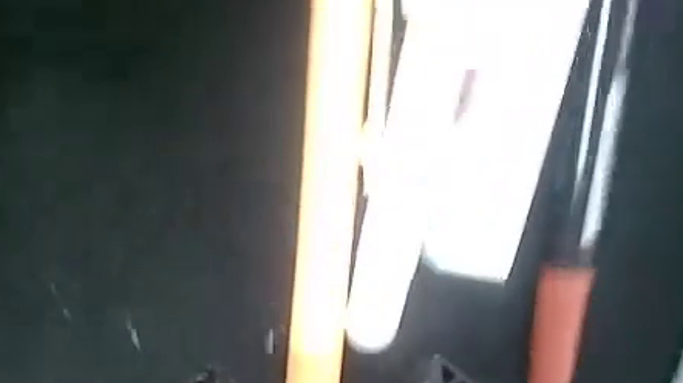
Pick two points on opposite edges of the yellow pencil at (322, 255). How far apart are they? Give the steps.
Actual span ~ 1.1 cm
Endpoints: (295, 254), (351, 258)
Span in pixels = sqrt((351 - 295)**2 + (258 - 254)**2) = 56 px
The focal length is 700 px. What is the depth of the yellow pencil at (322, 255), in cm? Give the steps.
Depth = focal length * actual span / span in pixels = 700 * 1.1 / 56 = 13.8 cm
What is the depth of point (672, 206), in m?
0.15
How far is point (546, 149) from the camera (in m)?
0.14
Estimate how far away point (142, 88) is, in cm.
13.3
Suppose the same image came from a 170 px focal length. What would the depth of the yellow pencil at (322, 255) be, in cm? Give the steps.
Depth = focal length * actual span / span in pixels = 170 * 1.1 / 56 = 3.3 cm
